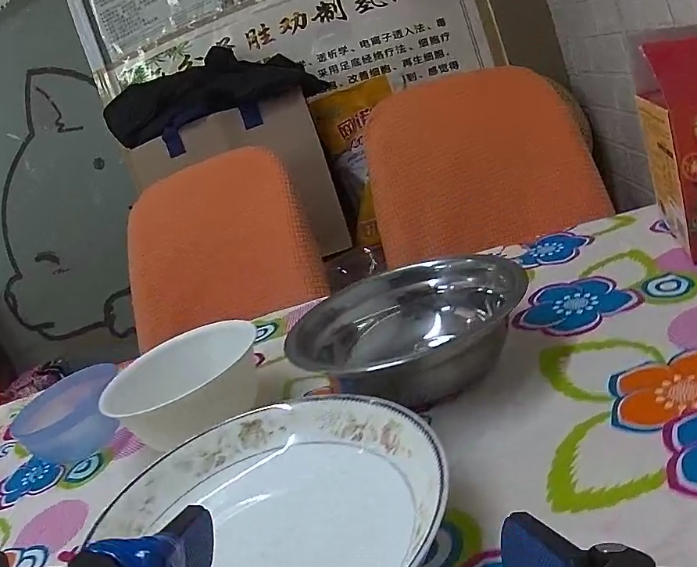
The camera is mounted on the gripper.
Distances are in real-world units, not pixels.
Operator: What distance is there between the point at (98, 252) and the point at (339, 240)? A rough figure will do. Use a full sentence.
Robot: The distance from the point at (98, 252) to the point at (339, 240) is 76 centimetres.
Operator: What distance is there between the point at (1, 177) and the point at (266, 432)? A rough figure will do. Use a full sentence.
Robot: The distance from the point at (1, 177) to the point at (266, 432) is 159 centimetres.
Operator: What distance is there between the point at (670, 220) and the point at (447, 71)? A rough figure will do. Use a full sentence.
Robot: The distance from the point at (670, 220) to the point at (447, 71) is 101 centimetres.
Operator: Of the point at (98, 252) and the point at (266, 432), which sits deeper in the scene? Use a full sentence.
Robot: Between the point at (98, 252) and the point at (266, 432), the more distant from the lens is the point at (98, 252).
Operator: How far does the camera sit from the point at (447, 71)? A rough figure will do. Use a full sentence.
Robot: The camera is separated from the point at (447, 71) by 130 centimetres.
Operator: In this picture, how far from the camera is the point at (339, 240)? A rough figure will do. Use a full sentence.
Robot: From the lens, the point at (339, 240) is about 123 centimetres away.
Operator: How far does the point at (1, 177) lie from the point of view of this shot? A rough figure will do. Use a full sentence.
Robot: The image puts the point at (1, 177) at a depth of 149 centimetres.
Operator: does the camera sit more than 80 centimetres from the point at (670, 220)
Reply YES or NO.
Robot: NO
